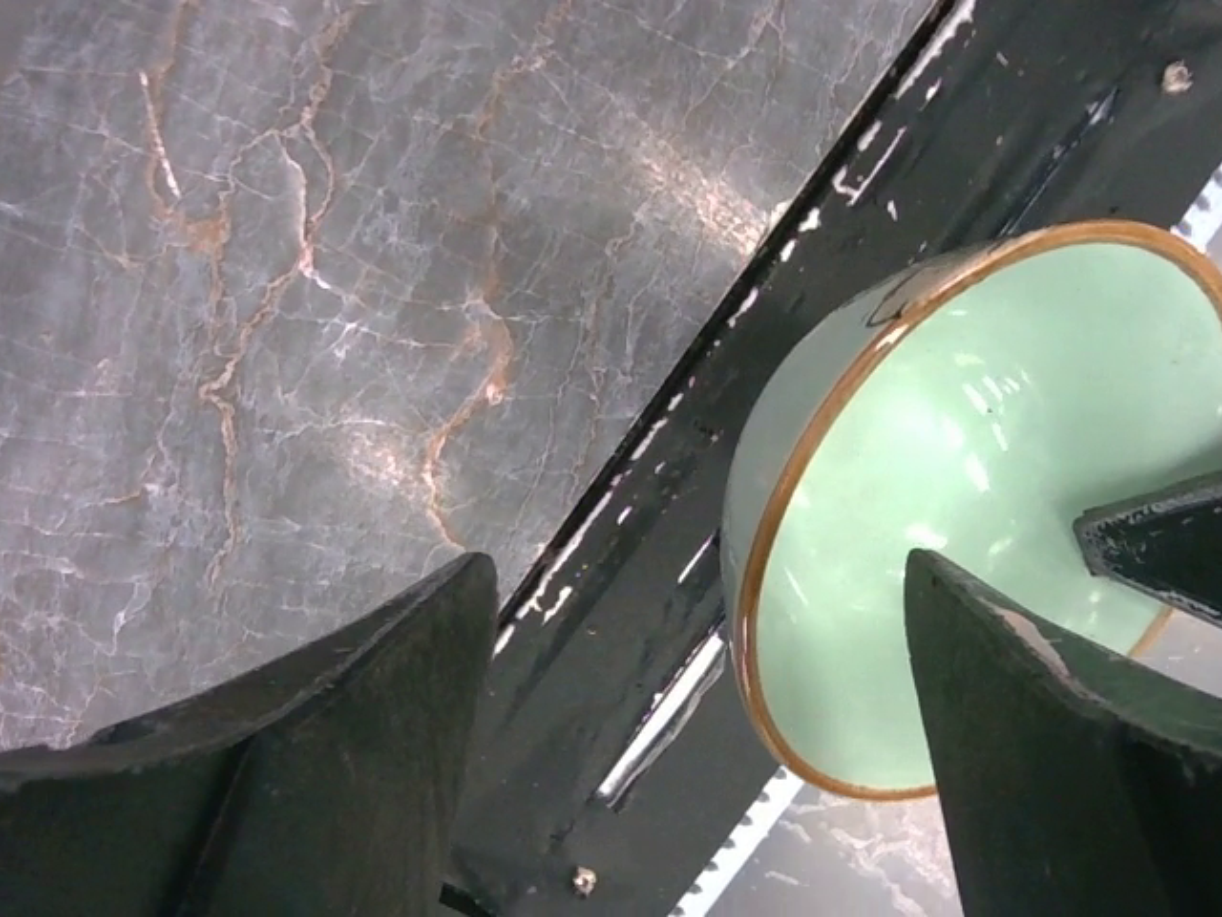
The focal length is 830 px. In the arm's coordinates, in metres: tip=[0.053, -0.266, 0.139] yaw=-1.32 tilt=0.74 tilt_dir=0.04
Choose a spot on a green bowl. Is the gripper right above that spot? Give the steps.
Green bowl: pixel (1018, 386)
Spot straight below the gripper: (696, 564)
Error right in the picture ~ 0.074 m
Error up in the picture ~ 0.030 m
Picture right, in the arm's axes = (cos(yaw), sin(yaw)) = (cos(-1.32), sin(-1.32)) = (0.248, -0.969)
Picture up, in the arm's axes = (-sin(yaw), cos(yaw)) = (0.969, 0.248)
Move = error right * picture right + error up * picture up = 0.074 * (0.248, -0.969) + 0.030 * (0.969, 0.248) = (0.047, -0.064) m
Target = tip + move = (0.053, -0.266) + (0.047, -0.064) = (0.100, -0.330) m
Distance to move = sqrt(0.047**2 + (-0.064)**2) = 0.079 m
Lined up (within 0.02 m)? 0.079 >= 0.02, so no
